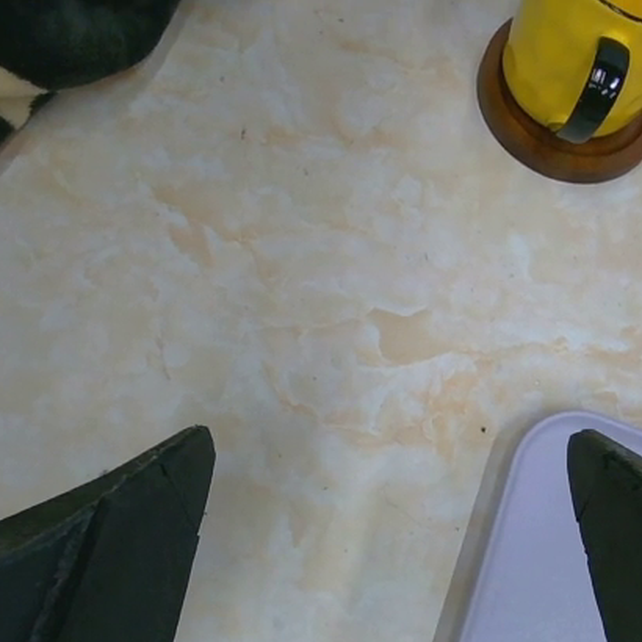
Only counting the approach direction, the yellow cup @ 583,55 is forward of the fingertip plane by 7.8 inches.
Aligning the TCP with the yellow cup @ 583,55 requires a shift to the right.
